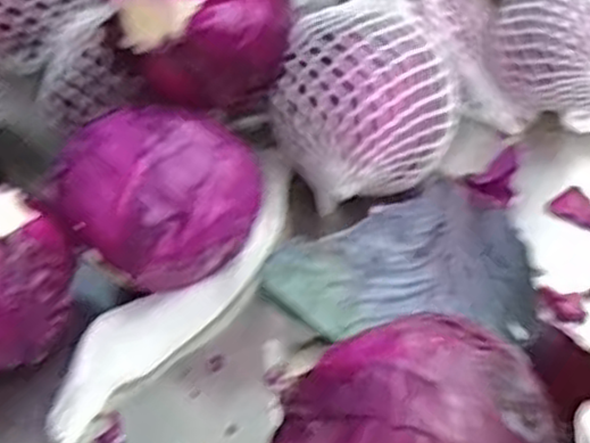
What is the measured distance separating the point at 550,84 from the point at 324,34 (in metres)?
0.184

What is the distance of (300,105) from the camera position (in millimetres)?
562

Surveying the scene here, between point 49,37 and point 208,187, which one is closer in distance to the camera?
point 208,187

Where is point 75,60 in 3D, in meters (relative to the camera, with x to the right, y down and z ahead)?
(-0.163, -0.123, 0.629)

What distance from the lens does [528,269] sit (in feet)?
1.635

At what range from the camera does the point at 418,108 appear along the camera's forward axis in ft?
1.823

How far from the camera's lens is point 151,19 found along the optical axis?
516 mm

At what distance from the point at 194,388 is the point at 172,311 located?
55 millimetres

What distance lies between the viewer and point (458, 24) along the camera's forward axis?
63.4cm

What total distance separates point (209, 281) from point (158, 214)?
0.288 ft

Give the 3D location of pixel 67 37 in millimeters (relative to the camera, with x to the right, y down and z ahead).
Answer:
(-178, -148, 662)

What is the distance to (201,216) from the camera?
51.8cm

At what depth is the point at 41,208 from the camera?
55.8 centimetres

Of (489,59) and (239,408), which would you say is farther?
(489,59)

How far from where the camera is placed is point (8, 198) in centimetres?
54.6

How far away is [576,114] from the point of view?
618 millimetres

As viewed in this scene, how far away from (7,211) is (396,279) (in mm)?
255

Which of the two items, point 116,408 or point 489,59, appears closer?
point 116,408

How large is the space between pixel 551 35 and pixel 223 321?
0.321 meters

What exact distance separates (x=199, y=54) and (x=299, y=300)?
16.7 cm

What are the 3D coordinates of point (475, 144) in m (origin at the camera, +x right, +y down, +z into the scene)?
(0.163, -0.069, 0.703)
